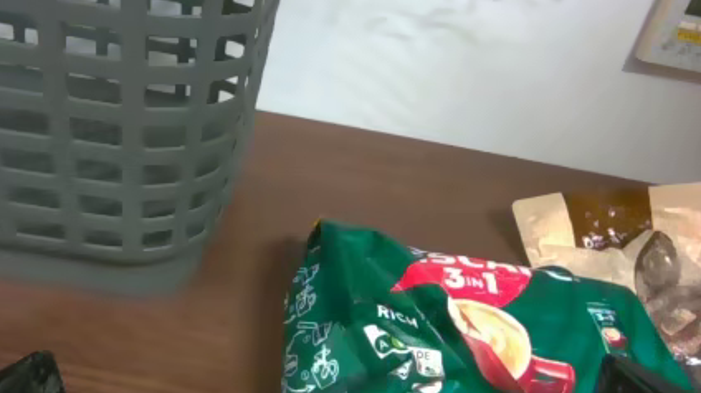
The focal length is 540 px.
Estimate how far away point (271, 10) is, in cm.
29.9
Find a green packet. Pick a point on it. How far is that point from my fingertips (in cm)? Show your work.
Where the fingertips would meet: at (328, 380), depth: about 9.5 cm
Green packet: at (445, 347), depth: about 25.7 cm
Forward = object depth - fingertip depth = 25.7 - 9.5 = 16.2 cm
Right of the fingertips: about 5.6 cm
Down from the fingertips: about 4.4 cm
Straight-line distance = sqrt(forward^2 + right^2 + down^2) = sqrt(16.2^2 + 5.6^2 + 4.4^2) = 17.7 cm
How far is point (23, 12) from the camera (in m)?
0.216
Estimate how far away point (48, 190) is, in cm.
27.6
